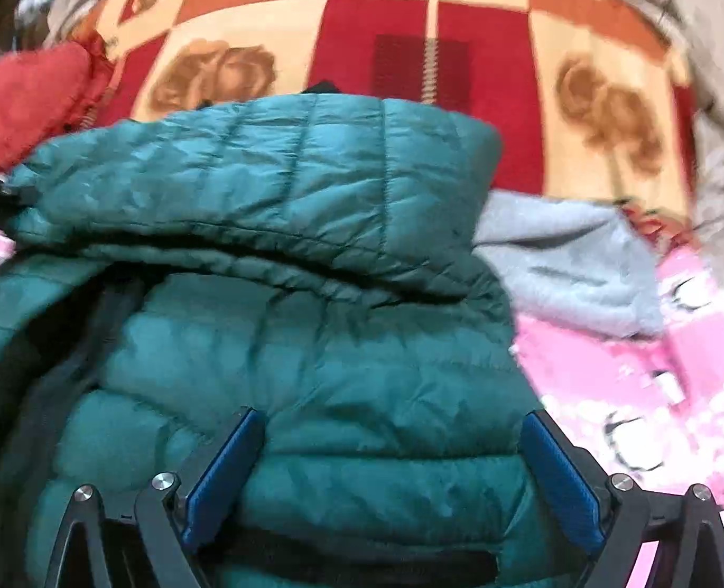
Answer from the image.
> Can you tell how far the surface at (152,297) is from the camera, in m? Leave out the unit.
0.138
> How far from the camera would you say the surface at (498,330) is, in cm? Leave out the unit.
16.7
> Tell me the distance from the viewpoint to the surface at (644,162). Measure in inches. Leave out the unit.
10.6
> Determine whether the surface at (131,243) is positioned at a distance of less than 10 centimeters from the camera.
Nope.
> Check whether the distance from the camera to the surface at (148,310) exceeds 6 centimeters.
Yep.
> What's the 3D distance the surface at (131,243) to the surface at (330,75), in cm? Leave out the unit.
29.3
